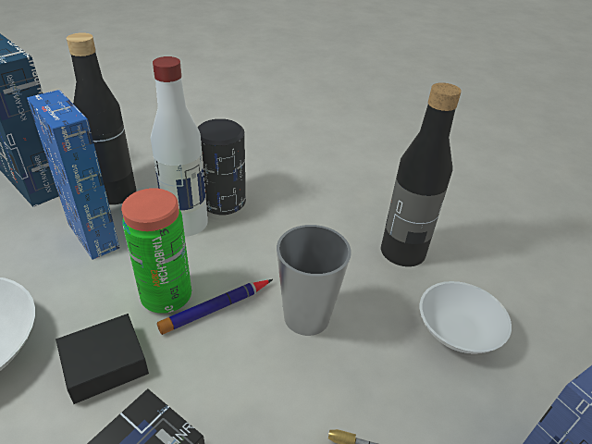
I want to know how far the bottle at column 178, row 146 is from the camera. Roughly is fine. Somewhere near 57 cm.
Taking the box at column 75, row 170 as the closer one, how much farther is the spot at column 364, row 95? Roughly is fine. 48 cm behind.
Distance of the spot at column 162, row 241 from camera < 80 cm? yes
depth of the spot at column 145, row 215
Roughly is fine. It's roughly 47 cm from the lens.
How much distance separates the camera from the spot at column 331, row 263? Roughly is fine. It's roughly 54 cm from the lens.
